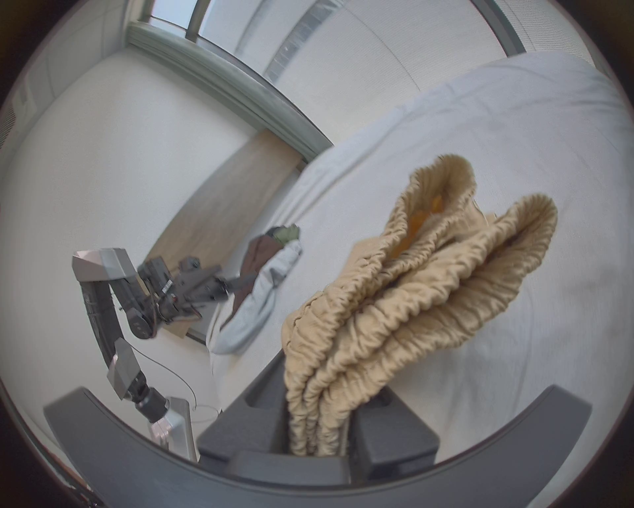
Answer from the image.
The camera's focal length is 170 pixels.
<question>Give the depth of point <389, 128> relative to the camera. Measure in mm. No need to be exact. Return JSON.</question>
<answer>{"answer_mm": 534}</answer>
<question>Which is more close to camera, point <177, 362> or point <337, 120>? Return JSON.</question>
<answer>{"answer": "point <177, 362>"}</answer>
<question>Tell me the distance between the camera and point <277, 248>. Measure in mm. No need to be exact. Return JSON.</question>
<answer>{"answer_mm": 523}</answer>
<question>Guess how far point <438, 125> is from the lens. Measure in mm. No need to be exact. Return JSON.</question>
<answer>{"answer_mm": 313}</answer>
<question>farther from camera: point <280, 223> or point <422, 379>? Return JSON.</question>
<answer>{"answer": "point <280, 223>"}</answer>
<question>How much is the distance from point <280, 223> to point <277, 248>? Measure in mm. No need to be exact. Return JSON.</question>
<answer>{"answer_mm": 329}</answer>
